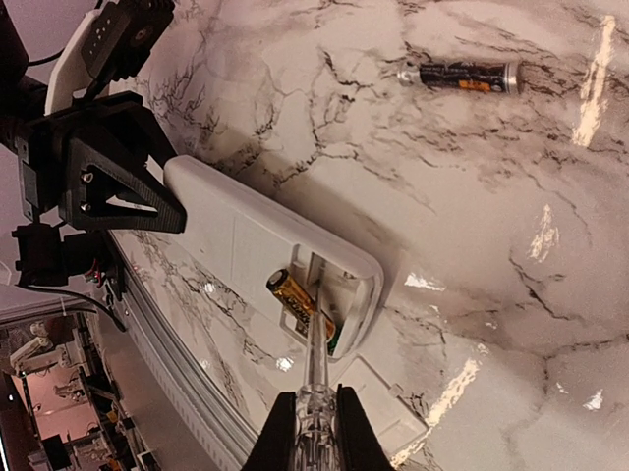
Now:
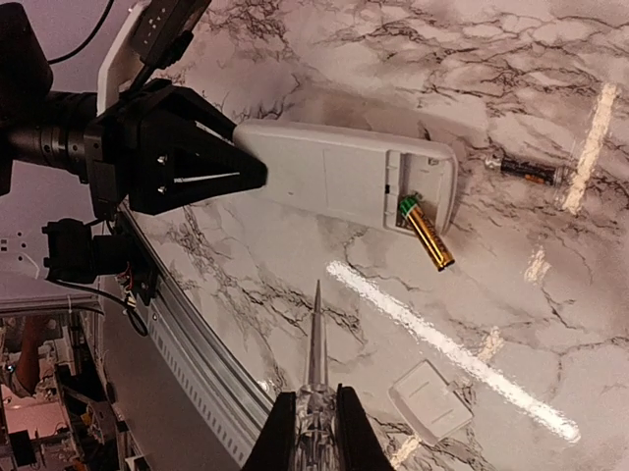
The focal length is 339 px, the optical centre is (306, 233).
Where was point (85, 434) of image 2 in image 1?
[113, 431]
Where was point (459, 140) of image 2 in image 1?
[367, 56]
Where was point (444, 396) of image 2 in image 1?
[388, 403]
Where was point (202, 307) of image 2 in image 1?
[158, 299]
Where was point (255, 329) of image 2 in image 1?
[198, 320]
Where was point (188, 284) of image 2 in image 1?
[144, 275]
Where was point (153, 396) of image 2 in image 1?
[143, 392]
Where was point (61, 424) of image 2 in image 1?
[92, 424]
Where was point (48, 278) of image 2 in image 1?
[20, 283]
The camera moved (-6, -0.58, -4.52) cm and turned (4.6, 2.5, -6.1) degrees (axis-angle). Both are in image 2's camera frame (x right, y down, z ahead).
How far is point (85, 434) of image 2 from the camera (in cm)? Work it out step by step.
In image 1: (113, 431)
Lens distortion: too large to triangulate
Estimated depth ~ 216.1 cm
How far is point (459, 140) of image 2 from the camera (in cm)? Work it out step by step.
In image 1: (367, 56)
Lens distortion: too large to triangulate
Estimated depth ~ 17.2 cm
